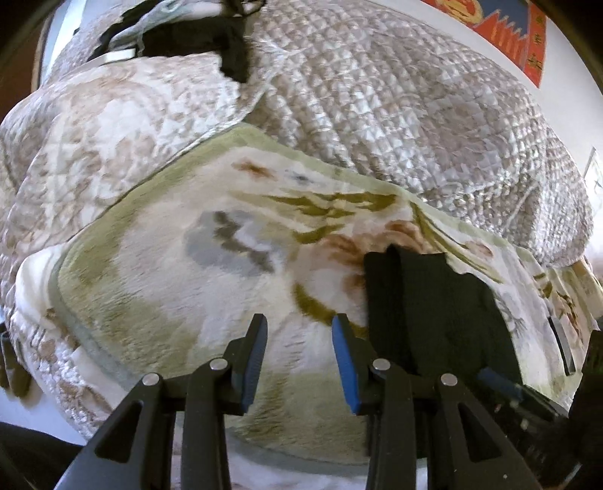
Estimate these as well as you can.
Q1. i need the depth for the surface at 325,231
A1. It's about 28.3 centimetres away.

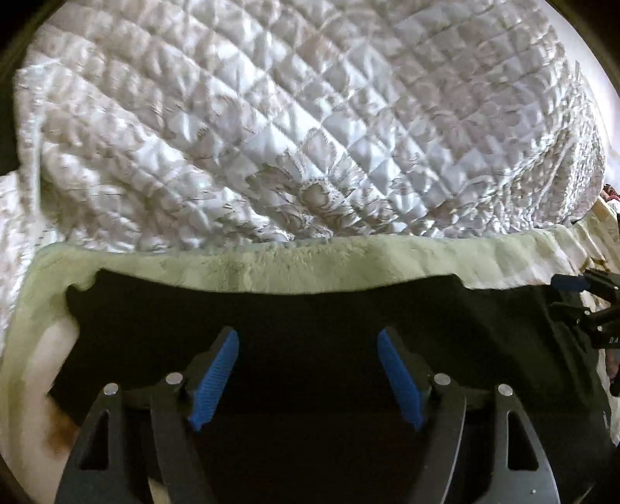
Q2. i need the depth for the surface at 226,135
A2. It's about 16.7 centimetres away.

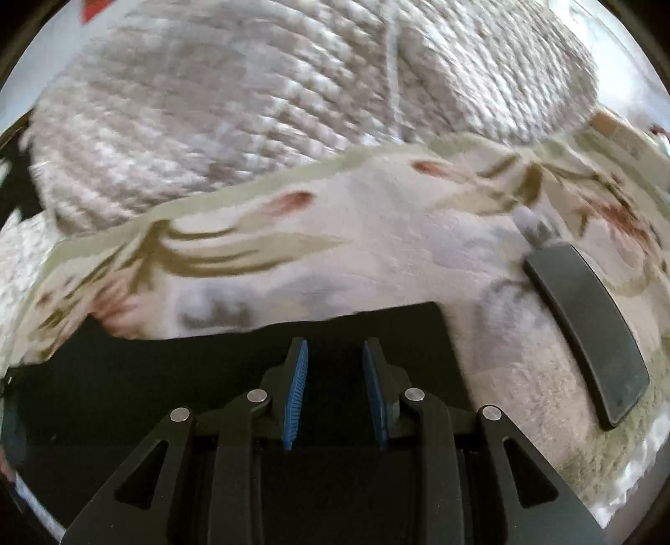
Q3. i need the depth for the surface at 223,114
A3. It's about 32.0 centimetres away.

